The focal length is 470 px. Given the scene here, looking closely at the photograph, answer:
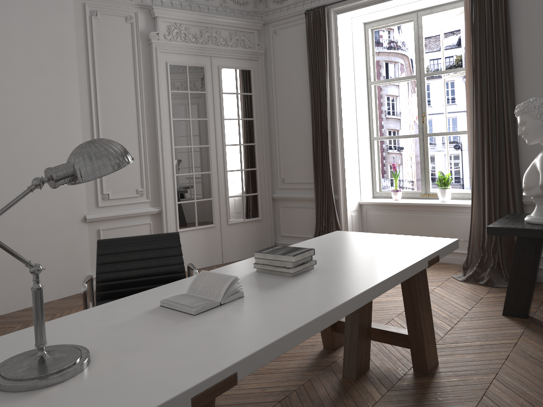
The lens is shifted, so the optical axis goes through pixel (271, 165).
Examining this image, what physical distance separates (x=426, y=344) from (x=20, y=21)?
179 inches

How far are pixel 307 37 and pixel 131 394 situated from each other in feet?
17.0

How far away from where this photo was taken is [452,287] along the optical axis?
14.6 ft

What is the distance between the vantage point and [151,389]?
49.6 inches

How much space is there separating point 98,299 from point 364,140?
167 inches

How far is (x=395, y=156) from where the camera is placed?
886cm

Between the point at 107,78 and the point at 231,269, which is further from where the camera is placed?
the point at 107,78

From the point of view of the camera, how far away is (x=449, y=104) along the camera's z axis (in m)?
8.36

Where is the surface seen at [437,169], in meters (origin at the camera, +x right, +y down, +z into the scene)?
(3.02, 0.08, 8.53)

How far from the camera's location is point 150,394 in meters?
1.23

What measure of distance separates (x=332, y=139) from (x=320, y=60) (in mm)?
992

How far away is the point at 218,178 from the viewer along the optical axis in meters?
5.93

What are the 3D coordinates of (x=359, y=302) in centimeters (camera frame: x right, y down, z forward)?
(37, 58, 198)

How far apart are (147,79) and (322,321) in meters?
4.36

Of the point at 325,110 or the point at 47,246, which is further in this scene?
the point at 325,110

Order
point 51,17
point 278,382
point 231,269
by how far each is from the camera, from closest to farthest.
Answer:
point 231,269
point 278,382
point 51,17

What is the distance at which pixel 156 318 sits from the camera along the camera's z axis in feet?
5.96

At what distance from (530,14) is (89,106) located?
178 inches

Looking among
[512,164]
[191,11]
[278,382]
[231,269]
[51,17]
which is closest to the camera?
[231,269]

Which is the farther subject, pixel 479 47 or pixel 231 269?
pixel 479 47

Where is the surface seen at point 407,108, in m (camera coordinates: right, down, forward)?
(2.53, -1.05, 8.72)

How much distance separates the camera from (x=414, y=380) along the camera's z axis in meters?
2.72

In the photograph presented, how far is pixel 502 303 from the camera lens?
3.93 meters
